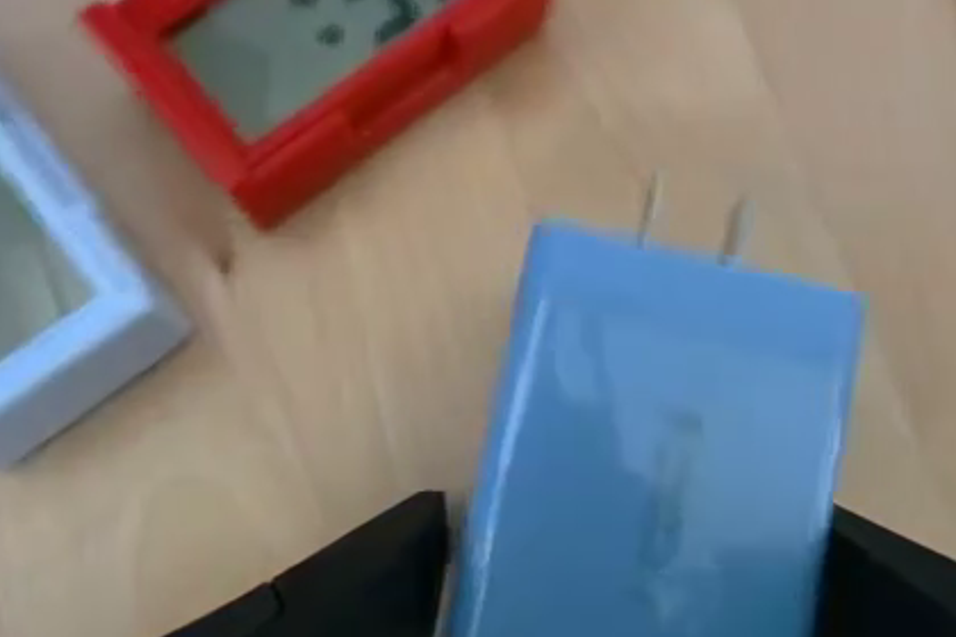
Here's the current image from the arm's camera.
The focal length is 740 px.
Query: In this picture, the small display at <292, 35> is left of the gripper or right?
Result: left
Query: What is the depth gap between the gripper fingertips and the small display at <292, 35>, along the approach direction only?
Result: 0.028 meters
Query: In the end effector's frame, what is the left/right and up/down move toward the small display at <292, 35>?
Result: left by 0.050 meters, then up by 0.069 meters
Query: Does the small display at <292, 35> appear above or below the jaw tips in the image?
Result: above
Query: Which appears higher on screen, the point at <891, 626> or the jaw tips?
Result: the jaw tips
